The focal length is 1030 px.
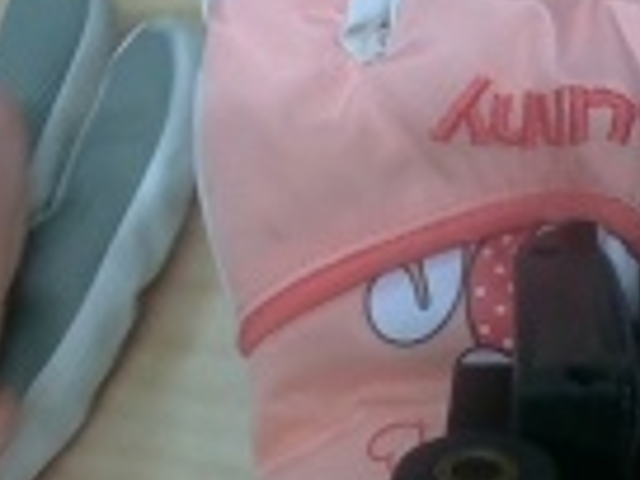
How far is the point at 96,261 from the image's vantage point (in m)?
0.23

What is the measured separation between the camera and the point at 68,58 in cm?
24.8

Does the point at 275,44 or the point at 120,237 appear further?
the point at 120,237

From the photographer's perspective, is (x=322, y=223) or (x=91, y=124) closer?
(x=322, y=223)

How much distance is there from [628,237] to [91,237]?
138mm

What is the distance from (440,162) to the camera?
125 mm

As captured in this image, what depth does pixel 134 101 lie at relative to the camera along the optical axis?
0.24 metres

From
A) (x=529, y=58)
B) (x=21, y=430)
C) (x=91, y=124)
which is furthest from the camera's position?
(x=91, y=124)

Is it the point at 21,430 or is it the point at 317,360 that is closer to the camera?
the point at 317,360

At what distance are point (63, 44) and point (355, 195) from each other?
0.14 metres

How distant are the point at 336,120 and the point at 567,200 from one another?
0.03m

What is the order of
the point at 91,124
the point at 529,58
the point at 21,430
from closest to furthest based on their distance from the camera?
the point at 529,58
the point at 21,430
the point at 91,124

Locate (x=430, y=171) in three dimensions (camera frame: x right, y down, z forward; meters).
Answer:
(0.014, -0.008, 0.126)

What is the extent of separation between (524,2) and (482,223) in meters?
0.03

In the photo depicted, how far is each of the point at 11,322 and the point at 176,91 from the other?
0.06 metres

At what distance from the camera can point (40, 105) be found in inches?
9.59

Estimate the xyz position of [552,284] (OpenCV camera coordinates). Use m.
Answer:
(0.022, 0.004, 0.095)

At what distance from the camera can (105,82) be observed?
24.6 cm

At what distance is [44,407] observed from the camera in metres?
0.22

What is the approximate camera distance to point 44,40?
25.2 centimetres

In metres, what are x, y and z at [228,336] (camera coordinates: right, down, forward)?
(-0.019, 0.021, 0.234)

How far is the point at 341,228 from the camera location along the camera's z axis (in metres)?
0.13
